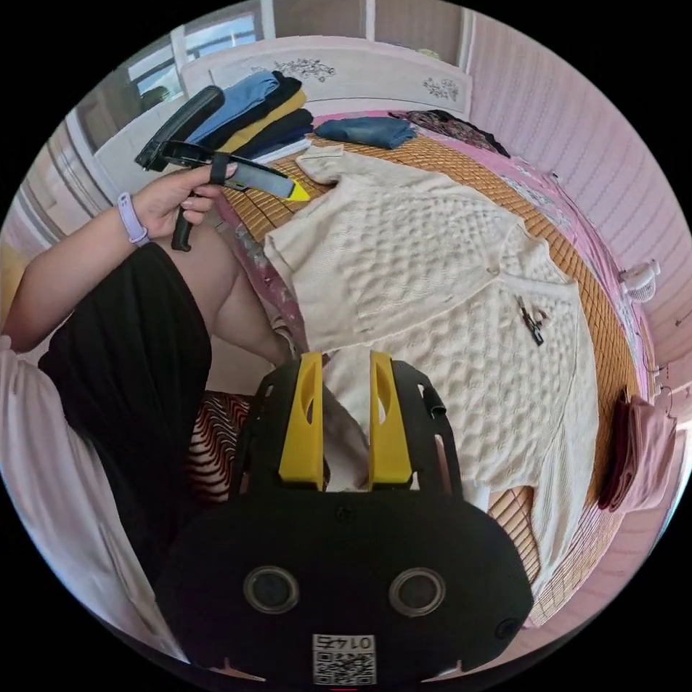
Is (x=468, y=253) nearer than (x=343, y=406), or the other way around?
(x=343, y=406)

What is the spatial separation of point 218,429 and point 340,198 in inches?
16.63

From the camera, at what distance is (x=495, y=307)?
0.235 meters

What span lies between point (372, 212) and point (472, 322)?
0.745 ft

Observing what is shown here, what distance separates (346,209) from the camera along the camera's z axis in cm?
28.7

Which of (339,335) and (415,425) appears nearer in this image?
(415,425)

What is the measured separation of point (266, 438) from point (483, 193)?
2.144 feet

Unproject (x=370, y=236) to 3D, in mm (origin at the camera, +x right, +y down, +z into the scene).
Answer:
(35, -156, 267)

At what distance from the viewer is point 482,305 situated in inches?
9.21

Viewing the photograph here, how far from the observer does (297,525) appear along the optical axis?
3.9 cm

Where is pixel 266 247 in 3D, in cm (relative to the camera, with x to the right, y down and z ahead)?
(-11.4, -14.3, 26.3)

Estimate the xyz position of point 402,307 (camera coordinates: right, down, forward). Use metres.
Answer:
(0.065, -0.045, 0.228)

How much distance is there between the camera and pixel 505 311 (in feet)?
0.767

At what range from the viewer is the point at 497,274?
0.829 feet

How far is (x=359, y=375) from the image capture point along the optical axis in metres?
0.209

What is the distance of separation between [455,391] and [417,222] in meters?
0.262

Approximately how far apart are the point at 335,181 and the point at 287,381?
1.343 ft

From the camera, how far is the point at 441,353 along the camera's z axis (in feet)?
0.690

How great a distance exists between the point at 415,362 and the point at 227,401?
33.1 cm

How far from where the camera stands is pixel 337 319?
0.229 metres

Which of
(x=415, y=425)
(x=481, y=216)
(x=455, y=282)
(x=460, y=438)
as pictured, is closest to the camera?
(x=415, y=425)

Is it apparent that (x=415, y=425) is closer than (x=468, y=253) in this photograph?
Yes

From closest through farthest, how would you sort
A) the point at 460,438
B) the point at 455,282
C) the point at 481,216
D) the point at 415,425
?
the point at 415,425 → the point at 460,438 → the point at 455,282 → the point at 481,216
